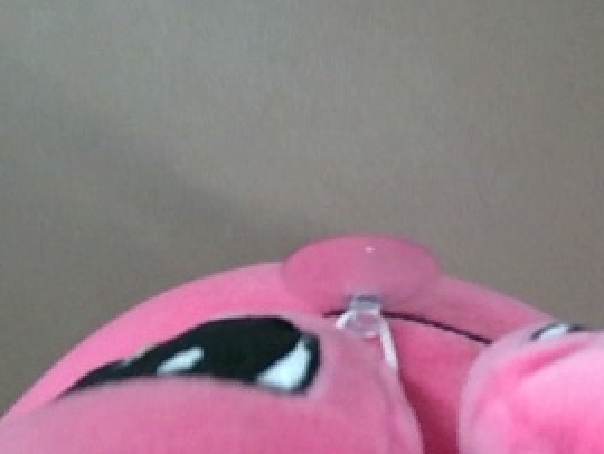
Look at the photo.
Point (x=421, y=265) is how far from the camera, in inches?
Roughly 9.8 in from the viewpoint.
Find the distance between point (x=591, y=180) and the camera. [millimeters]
It's roughly 260 mm from the lens.
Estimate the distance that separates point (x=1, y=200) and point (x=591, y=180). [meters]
That's roughly 0.185 m.
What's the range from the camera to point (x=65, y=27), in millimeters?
Its depth is about 297 mm.
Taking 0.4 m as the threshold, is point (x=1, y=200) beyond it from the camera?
No
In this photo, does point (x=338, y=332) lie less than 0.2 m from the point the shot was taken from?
Yes
